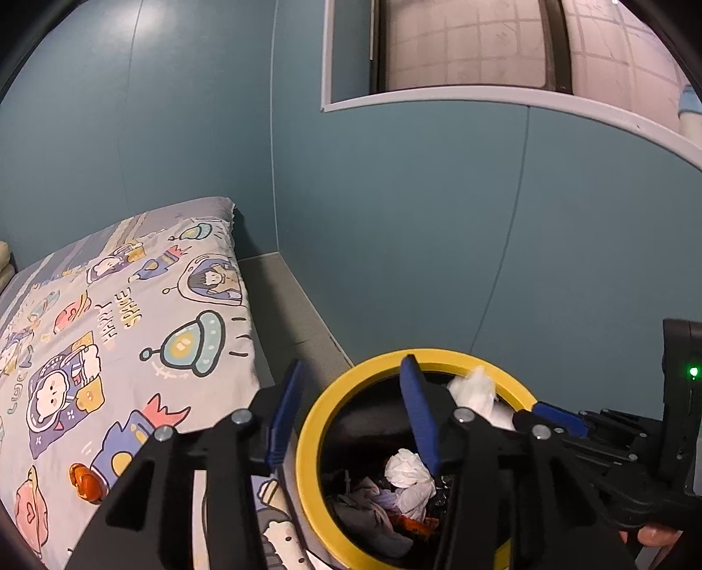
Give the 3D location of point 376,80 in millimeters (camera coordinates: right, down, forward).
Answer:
(81, -704, 660)

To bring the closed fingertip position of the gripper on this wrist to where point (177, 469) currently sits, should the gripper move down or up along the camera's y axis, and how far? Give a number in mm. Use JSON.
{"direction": "down", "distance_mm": 20}

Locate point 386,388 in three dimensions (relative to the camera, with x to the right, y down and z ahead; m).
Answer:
(0.042, 0.106, 0.305)

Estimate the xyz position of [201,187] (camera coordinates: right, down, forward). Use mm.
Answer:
(-870, -640, 1292)

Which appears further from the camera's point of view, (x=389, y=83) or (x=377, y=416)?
(x=389, y=83)

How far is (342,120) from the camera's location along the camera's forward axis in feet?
2.029

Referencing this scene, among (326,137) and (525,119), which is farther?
(326,137)

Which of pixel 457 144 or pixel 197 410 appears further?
pixel 457 144

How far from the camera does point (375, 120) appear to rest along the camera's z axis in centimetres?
50.0

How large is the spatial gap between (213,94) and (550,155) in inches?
62.80

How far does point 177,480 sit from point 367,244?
664 millimetres

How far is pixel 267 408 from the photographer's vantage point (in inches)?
3.71

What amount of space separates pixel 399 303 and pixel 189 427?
0.492 m

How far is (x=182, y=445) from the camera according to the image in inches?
2.78

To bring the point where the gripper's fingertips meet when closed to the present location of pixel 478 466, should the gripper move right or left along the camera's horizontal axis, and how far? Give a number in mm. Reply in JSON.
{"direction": "right", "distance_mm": 37}

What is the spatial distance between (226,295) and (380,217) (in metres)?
0.386

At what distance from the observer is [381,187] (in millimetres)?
561

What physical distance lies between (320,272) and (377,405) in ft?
2.687

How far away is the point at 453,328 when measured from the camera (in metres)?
0.470

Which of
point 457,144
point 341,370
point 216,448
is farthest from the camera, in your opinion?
point 341,370

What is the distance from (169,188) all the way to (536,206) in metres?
1.657

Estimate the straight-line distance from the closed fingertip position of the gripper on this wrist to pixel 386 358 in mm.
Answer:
182

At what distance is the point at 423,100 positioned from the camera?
1.209 ft

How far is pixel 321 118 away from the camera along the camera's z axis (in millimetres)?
723

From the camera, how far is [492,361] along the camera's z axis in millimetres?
396

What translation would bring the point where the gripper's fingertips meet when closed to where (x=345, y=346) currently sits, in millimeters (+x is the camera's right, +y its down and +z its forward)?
(-24, 150, 884)

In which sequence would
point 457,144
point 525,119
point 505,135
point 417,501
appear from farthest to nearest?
point 457,144 > point 417,501 > point 505,135 > point 525,119
